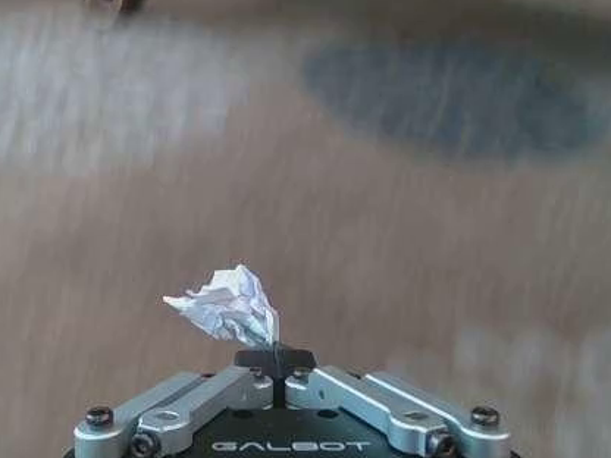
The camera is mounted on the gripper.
At what distance from the camera does the surface at [215, 16] appear, in millimeters? Digits only.

869

Depth estimate for the surface at [319, 288], please. Give it in millimeters. Digits only.

420

When you look at this picture and think about how far things are from the camera, which would you say is nearer, the surface at [87, 313] or the surface at [268, 35]?

surface at [87, 313]

